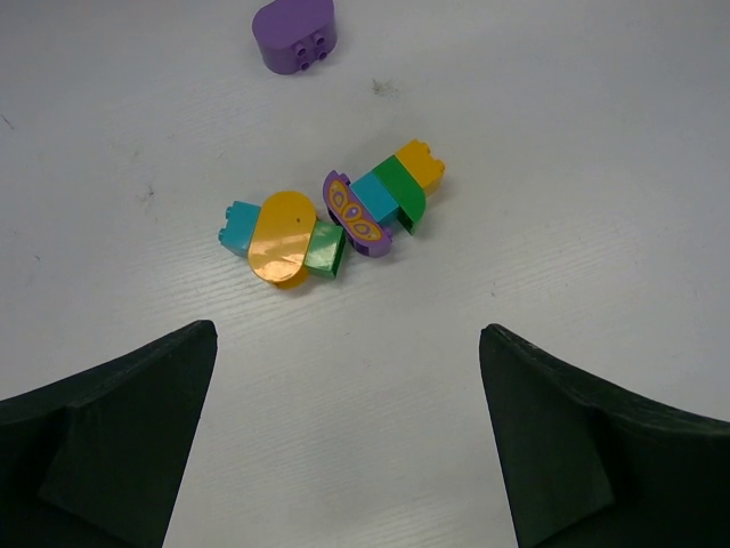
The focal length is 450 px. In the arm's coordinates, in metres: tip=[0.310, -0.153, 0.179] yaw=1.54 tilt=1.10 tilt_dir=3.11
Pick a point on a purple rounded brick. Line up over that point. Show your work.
Purple rounded brick: at (294, 31)
Where the gripper would land: (353, 356)
Gap right in the image ≈ -0.042 m
Gap up in the image ≈ 0.227 m
Image right, in the arm's axes = (cos(yaw), sin(yaw)) = (cos(1.54), sin(1.54)) = (0.031, 1.000)
Image up, in the arm's axes = (-sin(yaw), cos(yaw)) = (-1.000, 0.031)
Move = gap right × image right + gap up × image up = -0.042 × (0.031, 1.000) + 0.227 × (-1.000, 0.031) = (-0.228, -0.035) m
Goal = tip + move = (0.310, -0.153) + (-0.228, -0.035) = (0.082, -0.188) m
Distance to move = √((-0.228)² + (-0.035)²) = 0.231 m
Lined up before the move (within 0.02 m)? 0.231 ≥ 0.02, so no
